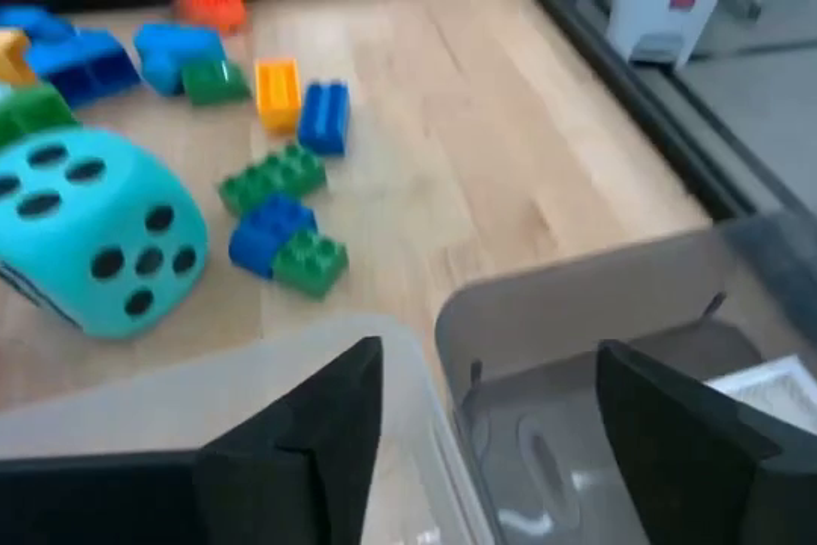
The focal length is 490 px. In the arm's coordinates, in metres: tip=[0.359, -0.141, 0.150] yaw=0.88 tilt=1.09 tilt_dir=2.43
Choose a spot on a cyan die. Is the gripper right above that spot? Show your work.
Cyan die: pixel (85, 227)
Going straight down, the gripper lands at: (461, 529)
Error right in the picture ≈ -0.168 m
Error up in the picture ≈ 0.098 m
Picture right, in the arm's axes = (cos(yaw), sin(yaw)) = (cos(0.88), sin(0.88)) = (0.637, 0.771)
Picture up, in the arm's axes = (-sin(yaw), cos(yaw)) = (-0.771, 0.637)
Move = error right · picture right + error up · picture up = -0.168 · (0.637, 0.771) + 0.098 · (-0.771, 0.637) = (-0.183, -0.067) m
New position = tip + move = (0.359, -0.141) + (-0.183, -0.067) = (0.176, -0.208) m
Length of the move = √((-0.183)² + (-0.067)²) = 0.195 m
Lined up (within 0.02 m)? 0.195 ≥ 0.02, so no
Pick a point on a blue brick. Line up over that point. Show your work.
Blue brick: pixel (323, 126)
Going straight down, the gripper lands at: (461, 529)
Error right in the picture ≈ -0.097 m
Error up in the picture ≈ 0.255 m
Picture right, in the arm's axes = (cos(yaw), sin(yaw)) = (cos(0.88), sin(0.88)) = (0.637, 0.771)
Picture up, in the arm's axes = (-sin(yaw), cos(yaw)) = (-0.771, 0.637)
Move = error right · picture right + error up · picture up = -0.097 · (0.637, 0.771) + 0.255 · (-0.771, 0.637) = (-0.258, 0.088) m
New position = tip + move = (0.359, -0.141) + (-0.258, 0.088) = (0.101, -0.053) m
Length of the move = √((-0.258)² + 0.088²) = 0.273 m
Lined up to begin with (within 0.02 m)? 0.273 ≥ 0.02, so no
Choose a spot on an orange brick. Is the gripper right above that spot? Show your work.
Orange brick: pixel (276, 73)
Going straight down, the gripper lands at: (461, 529)
Error right in the picture ≈ -0.145 m
Error up in the picture ≈ 0.320 m
Picture right, in the arm's axes = (cos(yaw), sin(yaw)) = (cos(0.88), sin(0.88)) = (0.637, 0.771)
Picture up, in the arm's axes = (-sin(yaw), cos(yaw)) = (-0.771, 0.637)
Move = error right · picture right + error up · picture up = -0.145 · (0.637, 0.771) + 0.320 · (-0.771, 0.637) = (-0.339, 0.092) m
New position = tip + move = (0.359, -0.141) + (-0.339, 0.092) = (0.020, -0.049) m
Length of the move = √((-0.339)² + 0.092²) = 0.351 m
Lined up (within 0.02 m)? 0.351 ≥ 0.02, so no
